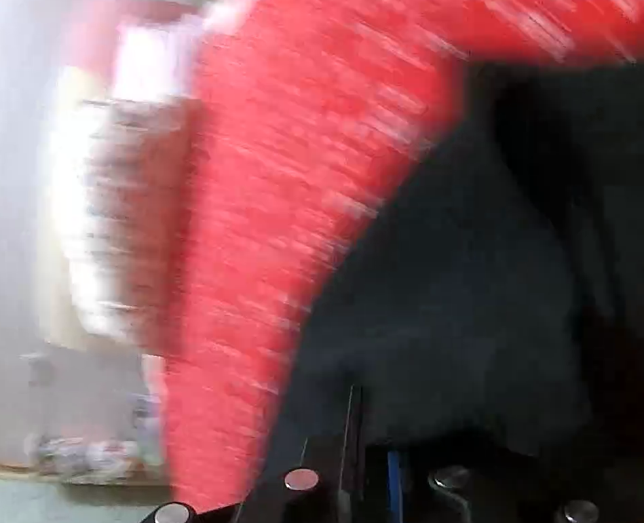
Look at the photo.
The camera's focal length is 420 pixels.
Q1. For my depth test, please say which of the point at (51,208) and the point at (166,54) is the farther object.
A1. The point at (51,208)

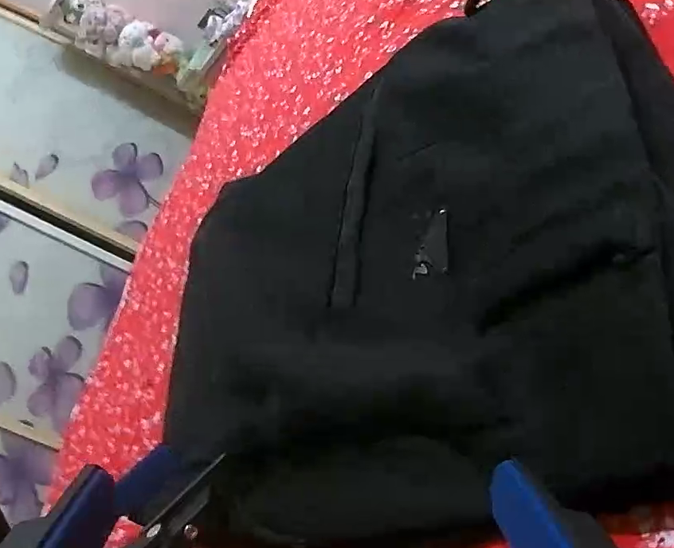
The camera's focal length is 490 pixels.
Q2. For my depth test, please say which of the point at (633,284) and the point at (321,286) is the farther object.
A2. The point at (321,286)

